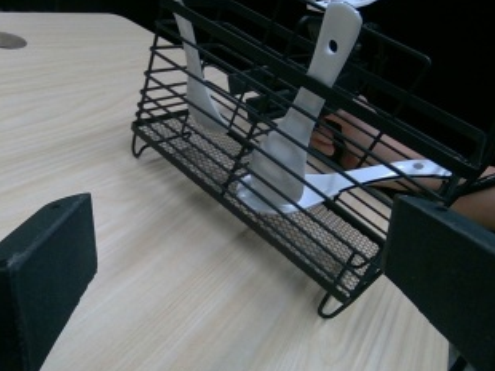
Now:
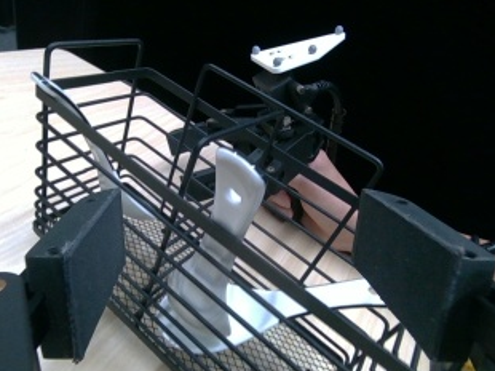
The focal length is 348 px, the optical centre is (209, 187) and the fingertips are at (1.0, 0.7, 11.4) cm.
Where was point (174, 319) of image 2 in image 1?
[255, 188]
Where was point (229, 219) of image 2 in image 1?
[323, 73]
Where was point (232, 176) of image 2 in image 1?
[335, 26]
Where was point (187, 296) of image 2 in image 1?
[276, 154]
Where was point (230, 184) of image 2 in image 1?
[332, 35]
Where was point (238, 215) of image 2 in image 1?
[334, 66]
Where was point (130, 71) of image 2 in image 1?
out of view
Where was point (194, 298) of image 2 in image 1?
[282, 153]
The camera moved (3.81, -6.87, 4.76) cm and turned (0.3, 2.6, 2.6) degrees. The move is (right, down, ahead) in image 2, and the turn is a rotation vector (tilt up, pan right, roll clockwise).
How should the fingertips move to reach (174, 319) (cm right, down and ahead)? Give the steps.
Match in image 1: (255, 188)
Lens distortion: small
Without the rotation = (255, 188) rotated by (-0.3, -2.6, -2.6) degrees = (239, 188)
Parallax in y = 188 - 319 = -131 px
Pixels from centre = 188 - 187 = 1 px
Depth = (focal length * move down - pixels from centre * move ahead) / parallax = (348 * (-6.87) - 1 * 4.76) / (-131) = (-2390.76 - 4.76) / (-131) = -2395.52 / (-131) = 18.3 cm
Right of the camera = (x - centre x) * depth / focal length = (174 - 209) * 18.3 / 348 = -1.8 cm
Down from the camera = (y - centre y) * depth / focal length = (319 - 187) * 18.3 / 348 = 6.9 cm
Offset = (right, down, depth) - fingertips = (-1.8, 6.9, 18.3) - (1.0, 0.7, 11.4) = (-2.8, 6.2, 6.9) cm
Between the fingers? no
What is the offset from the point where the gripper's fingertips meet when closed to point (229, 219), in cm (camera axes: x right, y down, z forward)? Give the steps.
Match in image 1: (323, 73)
Lens distortion: small
Without the rotation = (323, 73) rotated by (-0.3, -2.6, -2.6) degrees = (300, 72)
Parallax in y = 72 - 219 = -147 px
Pixels from centre = 72 - 187 = -115 px
Depth = (focal length * move down - pixels from centre * move ahead) / parallax = (348 * (-6.87) - (-115) * 4.76) / (-147) = (-2390.76 - (-547.4)) / (-147) = -1843.36 / (-147) = 12.5 cm
Right of the camera = (x - centre x) * depth / focal length = (229 - 209) * 12.5 / 348 = 0.7 cm
Down from the camera = (y - centre y) * depth / focal length = (219 - 187) * 12.5 / 348 = 1.1 cm
Offset = (right, down, depth) - fingertips = (0.7, 1.1, 12.5) - (1.0, 0.7, 11.4) = (-0.3, 0.4, 1.1) cm
Between the fingers? maybe
